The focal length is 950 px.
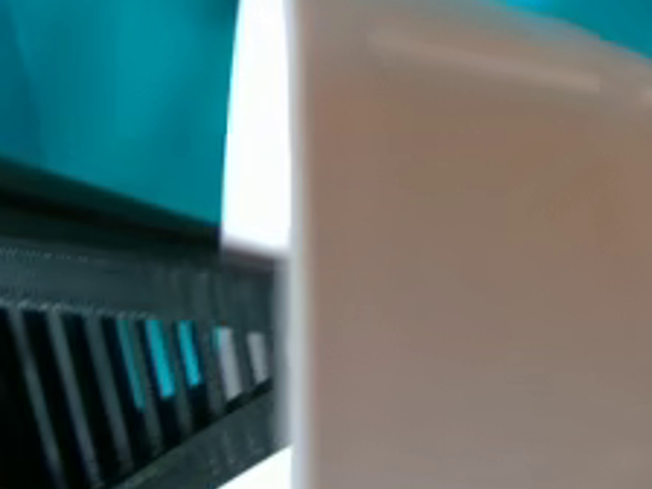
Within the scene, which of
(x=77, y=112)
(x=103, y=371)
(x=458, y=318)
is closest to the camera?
(x=458, y=318)

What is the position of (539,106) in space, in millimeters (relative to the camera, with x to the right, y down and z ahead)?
(18, -11, 77)

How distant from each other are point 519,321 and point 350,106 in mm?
20

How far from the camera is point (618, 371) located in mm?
67

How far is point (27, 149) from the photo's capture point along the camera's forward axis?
1.107 ft

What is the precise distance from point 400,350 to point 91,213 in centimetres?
9.5

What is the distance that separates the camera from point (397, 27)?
7.8 cm

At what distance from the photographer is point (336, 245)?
0.065 metres

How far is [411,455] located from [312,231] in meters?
0.016

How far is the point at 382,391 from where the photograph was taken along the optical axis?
0.063m

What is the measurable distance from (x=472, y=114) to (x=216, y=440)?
8.4cm

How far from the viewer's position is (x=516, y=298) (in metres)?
0.067

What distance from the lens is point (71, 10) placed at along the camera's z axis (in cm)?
30.6

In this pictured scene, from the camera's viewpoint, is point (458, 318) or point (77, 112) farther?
point (77, 112)

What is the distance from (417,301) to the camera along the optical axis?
0.215 ft

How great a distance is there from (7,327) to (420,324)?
9.1 centimetres

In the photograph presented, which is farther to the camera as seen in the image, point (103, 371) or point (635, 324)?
point (103, 371)

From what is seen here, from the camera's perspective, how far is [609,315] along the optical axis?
0.225ft

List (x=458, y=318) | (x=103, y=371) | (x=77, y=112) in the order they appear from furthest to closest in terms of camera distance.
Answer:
(x=77, y=112)
(x=103, y=371)
(x=458, y=318)

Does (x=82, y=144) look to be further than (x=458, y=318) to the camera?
Yes

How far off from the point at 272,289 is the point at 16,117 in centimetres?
22.0

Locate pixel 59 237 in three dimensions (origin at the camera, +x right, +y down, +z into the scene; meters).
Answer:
(-0.035, -0.001, 0.136)

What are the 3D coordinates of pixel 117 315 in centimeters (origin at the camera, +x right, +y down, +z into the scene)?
(-2.8, 1.0, 13.8)
